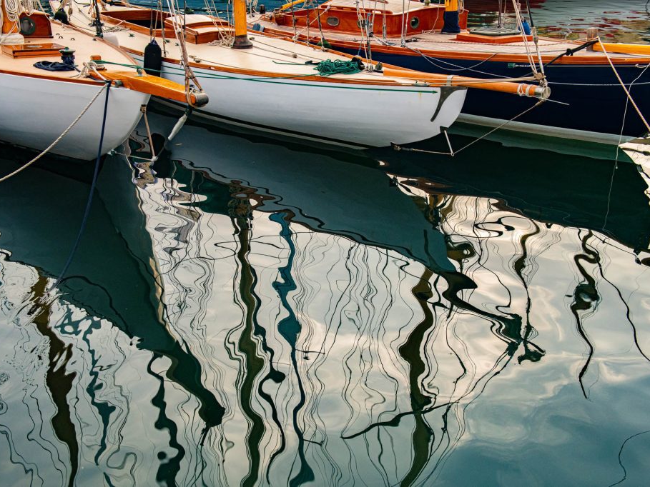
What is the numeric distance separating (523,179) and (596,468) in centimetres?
518

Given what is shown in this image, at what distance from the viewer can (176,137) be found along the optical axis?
385 inches

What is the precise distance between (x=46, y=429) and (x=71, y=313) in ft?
4.50

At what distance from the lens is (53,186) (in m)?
7.68

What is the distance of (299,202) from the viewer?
751cm

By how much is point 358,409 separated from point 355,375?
1.21 feet

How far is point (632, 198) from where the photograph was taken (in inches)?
306

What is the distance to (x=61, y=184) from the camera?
7720mm

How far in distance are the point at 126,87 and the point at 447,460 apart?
17.3ft

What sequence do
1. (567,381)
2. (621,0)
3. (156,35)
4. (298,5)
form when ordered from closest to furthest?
(567,381)
(156,35)
(298,5)
(621,0)

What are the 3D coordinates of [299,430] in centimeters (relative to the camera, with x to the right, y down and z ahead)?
(-16, 116, 405)

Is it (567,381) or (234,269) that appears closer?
(567,381)

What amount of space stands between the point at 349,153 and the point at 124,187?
308 centimetres

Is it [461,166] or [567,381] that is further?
[461,166]

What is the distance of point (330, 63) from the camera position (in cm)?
869

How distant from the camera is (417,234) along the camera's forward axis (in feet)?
22.3

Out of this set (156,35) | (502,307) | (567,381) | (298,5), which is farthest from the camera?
(298,5)

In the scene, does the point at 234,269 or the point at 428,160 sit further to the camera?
the point at 428,160

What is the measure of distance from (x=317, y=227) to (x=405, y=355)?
2392 millimetres

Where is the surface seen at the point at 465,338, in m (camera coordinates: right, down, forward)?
(1.06, 0.72, 4.99)

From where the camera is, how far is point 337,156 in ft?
29.6

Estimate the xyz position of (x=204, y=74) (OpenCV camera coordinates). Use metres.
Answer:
(-1.70, -2.39, 9.29)

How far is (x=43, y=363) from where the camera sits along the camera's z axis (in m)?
4.60
